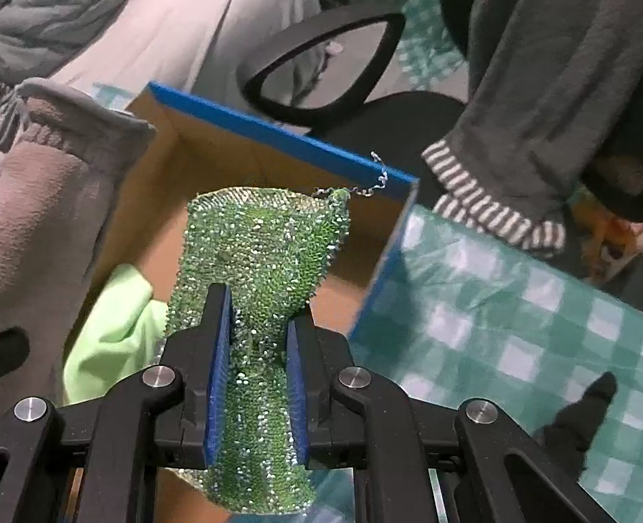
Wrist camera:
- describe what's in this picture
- A black gripper holds a sparkly green sequined item over an open cardboard box, with a green and white checked cloth on the right and grey fabric items around.
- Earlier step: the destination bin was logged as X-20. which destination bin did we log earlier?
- X-20
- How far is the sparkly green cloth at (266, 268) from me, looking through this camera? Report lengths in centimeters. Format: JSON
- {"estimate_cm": 12.8}
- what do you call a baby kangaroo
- A joey
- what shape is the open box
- Rectangular
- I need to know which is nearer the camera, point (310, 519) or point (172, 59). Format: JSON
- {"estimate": "point (310, 519)"}
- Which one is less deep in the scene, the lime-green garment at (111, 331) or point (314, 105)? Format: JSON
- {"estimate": "lime-green garment at (111, 331)"}
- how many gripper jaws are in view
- Two
